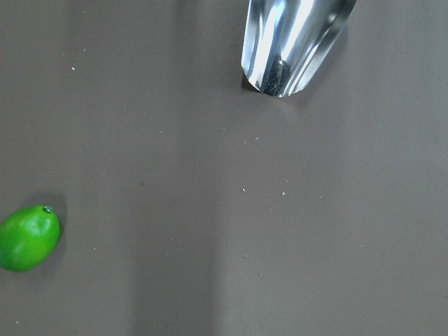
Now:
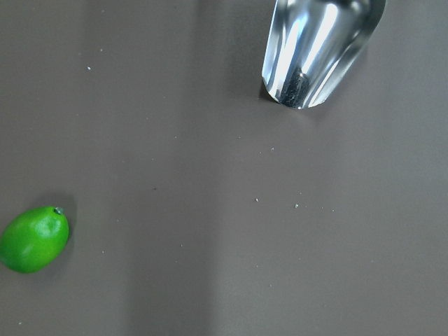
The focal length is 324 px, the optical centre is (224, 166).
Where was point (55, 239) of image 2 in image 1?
[46, 237]
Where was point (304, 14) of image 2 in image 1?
[281, 1]
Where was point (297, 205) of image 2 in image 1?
[284, 193]
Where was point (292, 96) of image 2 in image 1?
[274, 85]
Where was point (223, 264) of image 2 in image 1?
[213, 255]
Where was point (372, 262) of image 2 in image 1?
[363, 247]
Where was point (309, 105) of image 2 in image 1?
[291, 92]
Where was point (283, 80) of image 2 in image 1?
[263, 69]
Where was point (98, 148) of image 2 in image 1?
[85, 146]
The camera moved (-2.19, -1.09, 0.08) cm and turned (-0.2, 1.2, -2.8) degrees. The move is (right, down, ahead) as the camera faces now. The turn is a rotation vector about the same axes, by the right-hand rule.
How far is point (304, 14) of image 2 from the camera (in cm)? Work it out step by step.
In image 1: (281, 1)
Lens distortion: small
With the camera's turn undone = (281, 1) rotated by (0.2, -1.2, 2.8) degrees = (282, 3)
Parallax in x = 282 - 304 = -22 px
Pixels from centre = 282 - 224 = 58 px
Depth = (focal length · move right - pixels from centre · move ahead) / parallax = (324 · (-2.19) - 58 · 0.08) / (-22) = (-709.56 - 4.64) / (-22) = -714.2 / (-22) = 32.5 cm
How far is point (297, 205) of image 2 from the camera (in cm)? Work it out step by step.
In image 1: (284, 193)
Lens distortion: small
With the camera's turn undone = (284, 193) rotated by (0.2, -1.2, 2.8) degrees = (276, 194)
Parallax in x = 276 - 297 = -21 px
Pixels from centre = 276 - 224 = 52 px
Depth = (focal length · move right - pixels from centre · move ahead) / parallax = (324 · (-2.19) - 52 · 0.08) / (-21) = (-709.56 - 4.16) / (-21) = -713.72 / (-21) = 34.0 cm
